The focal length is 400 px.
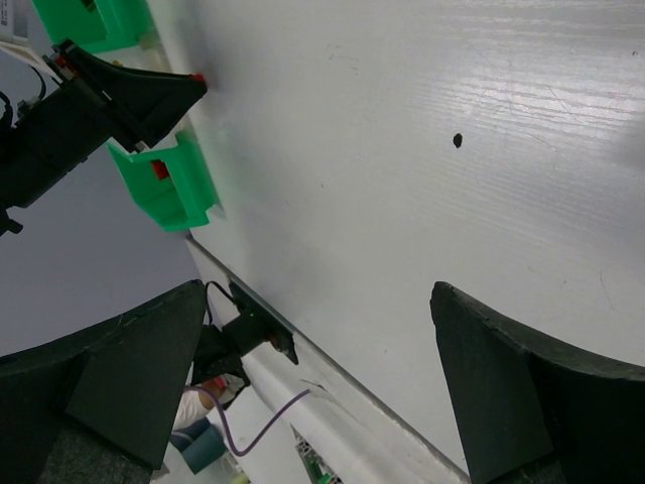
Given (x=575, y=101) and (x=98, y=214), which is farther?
(x=98, y=214)

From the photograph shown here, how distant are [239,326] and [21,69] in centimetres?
51.2

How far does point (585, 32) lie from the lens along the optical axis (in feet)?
0.465

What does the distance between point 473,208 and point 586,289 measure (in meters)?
0.069

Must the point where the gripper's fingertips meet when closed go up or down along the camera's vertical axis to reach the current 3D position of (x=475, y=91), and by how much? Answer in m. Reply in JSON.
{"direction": "up", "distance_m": 0.088}

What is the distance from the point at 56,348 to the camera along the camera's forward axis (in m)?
0.085

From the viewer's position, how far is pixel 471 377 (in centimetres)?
10.6

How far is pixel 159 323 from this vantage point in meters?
0.112

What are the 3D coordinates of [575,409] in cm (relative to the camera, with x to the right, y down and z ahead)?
(3.8, 2.6, 6.0)

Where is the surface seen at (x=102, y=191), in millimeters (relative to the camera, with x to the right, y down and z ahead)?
(-420, -89, 722)

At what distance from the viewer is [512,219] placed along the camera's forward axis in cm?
20.5

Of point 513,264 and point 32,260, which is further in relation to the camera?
point 32,260

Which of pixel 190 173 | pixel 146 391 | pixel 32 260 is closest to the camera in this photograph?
pixel 146 391

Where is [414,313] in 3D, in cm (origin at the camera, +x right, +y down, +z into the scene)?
(6.8, 5.9, 32.1)

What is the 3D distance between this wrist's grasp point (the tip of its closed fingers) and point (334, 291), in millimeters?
275

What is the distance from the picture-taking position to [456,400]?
120 millimetres

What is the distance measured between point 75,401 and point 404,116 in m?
0.204

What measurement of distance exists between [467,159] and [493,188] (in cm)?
2.0

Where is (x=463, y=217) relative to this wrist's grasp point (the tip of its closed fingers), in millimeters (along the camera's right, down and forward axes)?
(83, -32, 81)

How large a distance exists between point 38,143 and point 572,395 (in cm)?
41.1

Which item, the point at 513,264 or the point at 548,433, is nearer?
the point at 548,433

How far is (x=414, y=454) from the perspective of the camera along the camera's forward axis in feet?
1.517

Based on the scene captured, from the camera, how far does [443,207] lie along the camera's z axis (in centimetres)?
23.8

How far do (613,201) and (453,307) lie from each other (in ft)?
0.316

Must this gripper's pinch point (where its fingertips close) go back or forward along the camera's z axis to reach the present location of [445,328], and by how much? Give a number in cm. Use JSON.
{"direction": "back", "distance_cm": 2.0}

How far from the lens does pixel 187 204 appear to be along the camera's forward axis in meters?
0.552

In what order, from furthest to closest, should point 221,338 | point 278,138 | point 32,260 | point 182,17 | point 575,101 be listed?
point 32,260 > point 221,338 > point 182,17 > point 278,138 > point 575,101
